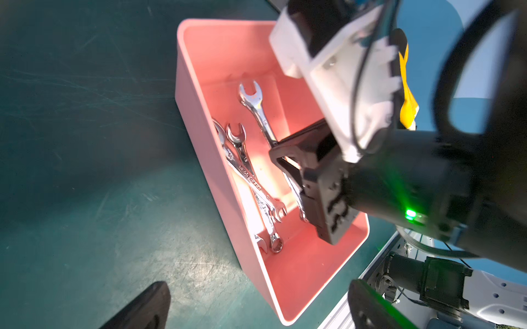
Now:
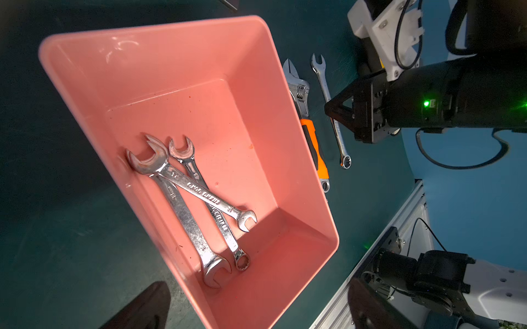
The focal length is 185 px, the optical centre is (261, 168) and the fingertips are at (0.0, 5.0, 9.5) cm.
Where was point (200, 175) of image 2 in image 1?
[249, 160]
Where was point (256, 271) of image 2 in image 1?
[289, 254]
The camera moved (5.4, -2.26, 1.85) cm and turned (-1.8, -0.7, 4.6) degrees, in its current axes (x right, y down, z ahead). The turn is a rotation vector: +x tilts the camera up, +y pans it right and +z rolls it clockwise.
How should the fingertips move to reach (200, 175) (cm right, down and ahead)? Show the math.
In image 1: (249, 160)
Lens distortion: small
Corrected for the turn = (249, 160) rotated by (1.8, 0.7, -4.6) degrees = (250, 155)
Shift in x = 250 − 200 = 50 px
Pixels from centre = 250 − 261 = -11 px
Depth = (focal length × move right − pixels from centre × move ahead) / shift = (185 × 5.4 − (-11) × 1.85) / 50 = (999 − (-20.35)) / 50 = 1019.35 / 50 = 20.4 cm
Right of the camera = (x − centre x) × depth / focal length = (200 − 261) × 20.4 / 185 = -6.7 cm
Down from the camera = (y − centre y) × depth / focal length = (175 − 168) × 20.4 / 185 = 0.8 cm
Offset = (right, down, depth) − fingertips = (-6.7, 0.8, 20.4) − (0.0, 5.0, 9.5) = (-6.7, -4.2, 10.9) cm
Between the fingers? no
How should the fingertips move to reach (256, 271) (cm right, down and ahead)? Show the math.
In image 1: (289, 254)
Lens distortion: small
Corrected for the turn = (289, 254) rotated by (1.8, 0.7, -4.6) degrees = (297, 245)
Shift in x = 297 − 256 = 41 px
Pixels from centre = 297 − 261 = 36 px
Depth = (focal length × move right − pixels from centre × move ahead) / shift = (185 × 5.4 − 36 × 1.85) / 41 = (999 − 66.6) / 41 = 932.4 / 41 = 22.7 cm
Right of the camera ≈ -0.6 cm
Down from the camera ≈ 11.9 cm
Offset = (right, down, depth) − fingertips = (-0.6, 11.9, 22.7) − (0.0, 5.0, 9.5) = (-0.6, 6.9, 13.2) cm
Between the fingers? no
